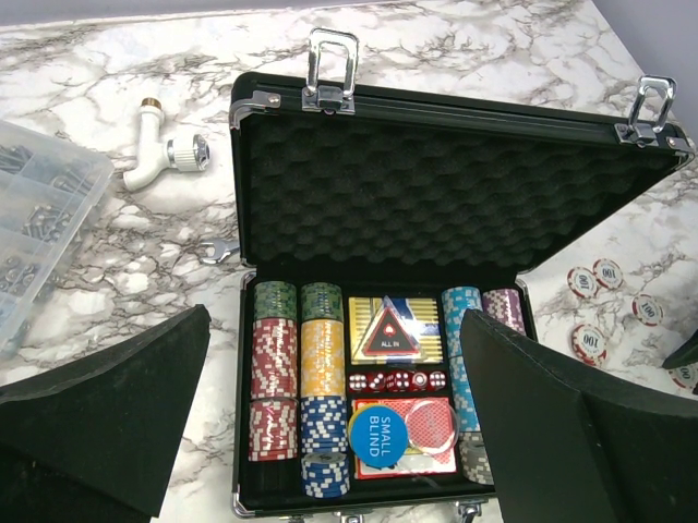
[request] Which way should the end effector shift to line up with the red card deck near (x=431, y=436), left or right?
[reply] right
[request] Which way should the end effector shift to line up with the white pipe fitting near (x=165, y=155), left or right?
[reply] left
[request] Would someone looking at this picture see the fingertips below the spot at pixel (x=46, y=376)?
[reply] no
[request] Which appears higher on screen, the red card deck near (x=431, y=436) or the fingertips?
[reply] the fingertips
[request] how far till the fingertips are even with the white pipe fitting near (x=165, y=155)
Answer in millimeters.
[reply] about 293 mm
